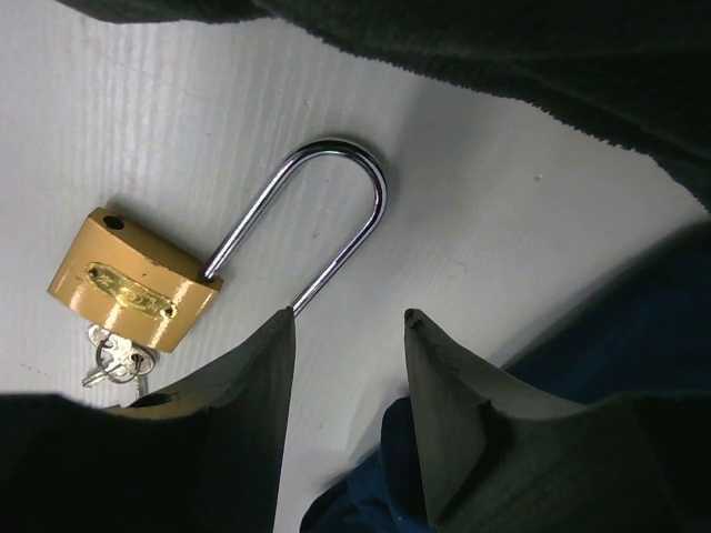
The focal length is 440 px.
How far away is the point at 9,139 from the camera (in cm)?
15.6

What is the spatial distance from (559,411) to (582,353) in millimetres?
147

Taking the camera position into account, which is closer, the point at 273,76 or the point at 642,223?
the point at 273,76

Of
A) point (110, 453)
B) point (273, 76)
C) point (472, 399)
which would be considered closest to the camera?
point (110, 453)

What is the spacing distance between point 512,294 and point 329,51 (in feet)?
0.416

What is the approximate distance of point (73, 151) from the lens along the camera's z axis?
159 millimetres

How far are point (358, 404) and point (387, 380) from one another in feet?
0.076

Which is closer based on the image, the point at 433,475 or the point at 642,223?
the point at 433,475

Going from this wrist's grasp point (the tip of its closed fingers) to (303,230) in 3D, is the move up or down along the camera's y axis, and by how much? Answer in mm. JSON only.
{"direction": "up", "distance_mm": 32}

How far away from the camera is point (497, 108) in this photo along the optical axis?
0.153 m

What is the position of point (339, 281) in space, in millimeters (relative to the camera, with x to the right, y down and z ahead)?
(-7, 6, 190)

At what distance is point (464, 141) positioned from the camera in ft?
0.522

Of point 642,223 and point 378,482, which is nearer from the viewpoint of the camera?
point 642,223

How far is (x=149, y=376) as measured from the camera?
0.219 metres

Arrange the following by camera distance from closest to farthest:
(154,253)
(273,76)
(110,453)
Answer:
(110,453), (273,76), (154,253)

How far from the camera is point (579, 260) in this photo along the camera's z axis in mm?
186

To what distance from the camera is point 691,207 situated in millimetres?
173

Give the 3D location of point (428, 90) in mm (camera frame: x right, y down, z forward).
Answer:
(25, -61, 149)

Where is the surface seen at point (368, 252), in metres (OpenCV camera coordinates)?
(0.005, -0.006, 0.183)

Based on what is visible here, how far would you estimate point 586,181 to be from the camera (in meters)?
0.167

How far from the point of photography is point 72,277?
0.172m

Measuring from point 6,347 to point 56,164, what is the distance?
10.6cm

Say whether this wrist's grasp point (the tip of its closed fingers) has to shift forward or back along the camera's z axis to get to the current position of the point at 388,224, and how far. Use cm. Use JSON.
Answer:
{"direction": "forward", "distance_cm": 2.6}

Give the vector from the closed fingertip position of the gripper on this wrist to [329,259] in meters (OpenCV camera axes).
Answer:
(-0.009, -0.020, 0.035)

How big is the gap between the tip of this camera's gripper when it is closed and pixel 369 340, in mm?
62

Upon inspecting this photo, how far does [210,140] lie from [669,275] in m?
0.190

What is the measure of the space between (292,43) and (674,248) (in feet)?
0.574
